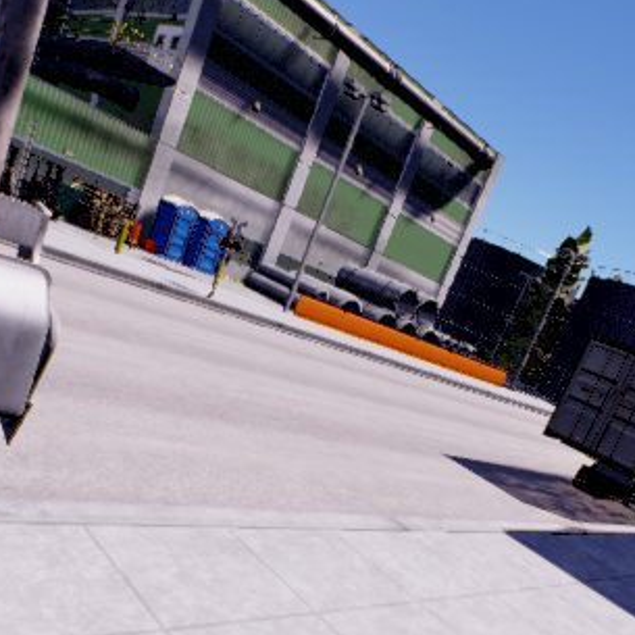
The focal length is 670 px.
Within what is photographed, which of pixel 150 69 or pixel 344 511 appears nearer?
pixel 344 511

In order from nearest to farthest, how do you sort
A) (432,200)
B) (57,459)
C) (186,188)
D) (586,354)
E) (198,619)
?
(198,619), (57,459), (586,354), (186,188), (432,200)

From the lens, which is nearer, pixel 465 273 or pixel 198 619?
pixel 198 619

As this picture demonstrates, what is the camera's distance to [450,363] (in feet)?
130

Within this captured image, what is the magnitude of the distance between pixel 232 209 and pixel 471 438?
959 inches

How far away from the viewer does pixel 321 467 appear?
30.9 ft

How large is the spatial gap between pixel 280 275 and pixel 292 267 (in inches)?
148

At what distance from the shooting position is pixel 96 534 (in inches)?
181

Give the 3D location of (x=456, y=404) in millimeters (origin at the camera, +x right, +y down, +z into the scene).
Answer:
(5383, 3408, 25004)

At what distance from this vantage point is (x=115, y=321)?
14299 mm

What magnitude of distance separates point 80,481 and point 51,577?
86.1 inches

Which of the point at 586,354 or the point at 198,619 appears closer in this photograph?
the point at 198,619

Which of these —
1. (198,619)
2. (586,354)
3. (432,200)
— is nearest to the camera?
(198,619)

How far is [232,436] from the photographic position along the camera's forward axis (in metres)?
9.27

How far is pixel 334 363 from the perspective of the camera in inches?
877

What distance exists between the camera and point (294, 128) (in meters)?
40.0

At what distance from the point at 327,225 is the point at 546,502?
104 ft

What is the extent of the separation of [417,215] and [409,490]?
129 feet

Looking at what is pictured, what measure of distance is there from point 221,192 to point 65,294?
78.5 ft

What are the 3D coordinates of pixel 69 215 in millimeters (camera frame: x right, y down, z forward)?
(-10935, -4174, 32489)

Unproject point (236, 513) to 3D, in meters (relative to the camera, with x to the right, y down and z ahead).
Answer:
(-0.72, 1.77, 5.83)

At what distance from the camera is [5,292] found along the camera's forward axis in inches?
129

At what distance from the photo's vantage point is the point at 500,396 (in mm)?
36280
